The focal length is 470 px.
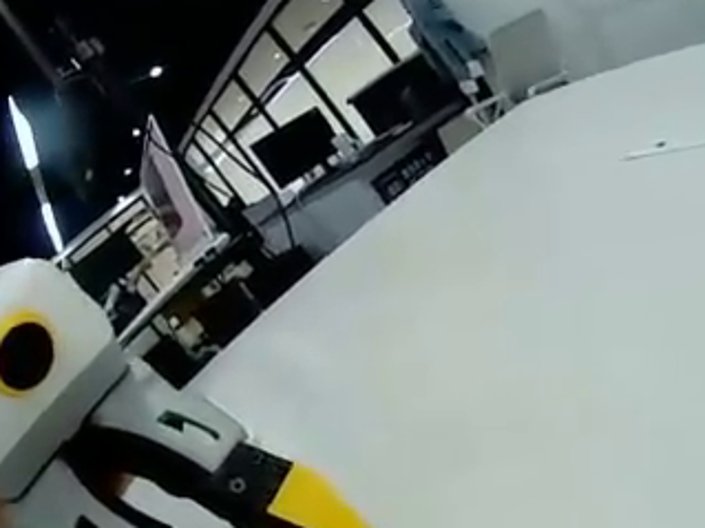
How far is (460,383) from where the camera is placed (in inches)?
9.18

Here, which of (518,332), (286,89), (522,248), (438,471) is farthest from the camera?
(286,89)

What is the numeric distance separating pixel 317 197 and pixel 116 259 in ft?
5.866

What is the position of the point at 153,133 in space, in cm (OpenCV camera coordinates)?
(-31.7, -23.0, 70.9)

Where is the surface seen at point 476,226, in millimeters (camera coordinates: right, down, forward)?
(118, -39, 441)

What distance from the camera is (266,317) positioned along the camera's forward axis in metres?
0.636

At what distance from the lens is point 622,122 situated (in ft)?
1.551

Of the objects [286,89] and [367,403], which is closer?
[367,403]

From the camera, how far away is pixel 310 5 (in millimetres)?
3483

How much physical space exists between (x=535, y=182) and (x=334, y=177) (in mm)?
1834

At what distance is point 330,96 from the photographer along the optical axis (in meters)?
3.957

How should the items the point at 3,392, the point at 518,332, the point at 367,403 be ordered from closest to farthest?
1. the point at 3,392
2. the point at 518,332
3. the point at 367,403

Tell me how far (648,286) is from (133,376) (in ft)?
0.798

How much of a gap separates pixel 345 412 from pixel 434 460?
9.6cm

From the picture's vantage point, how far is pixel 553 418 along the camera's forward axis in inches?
6.71

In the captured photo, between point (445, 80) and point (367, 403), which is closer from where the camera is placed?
point (367, 403)

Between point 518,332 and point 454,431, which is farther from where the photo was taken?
point 518,332

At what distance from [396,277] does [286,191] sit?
2425 mm

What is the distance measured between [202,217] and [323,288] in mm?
268

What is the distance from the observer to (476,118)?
223.0cm

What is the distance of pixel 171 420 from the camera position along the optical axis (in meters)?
0.155

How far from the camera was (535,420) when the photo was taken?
0.577ft

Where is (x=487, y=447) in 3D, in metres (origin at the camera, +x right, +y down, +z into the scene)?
(0.058, 0.074, 0.179)
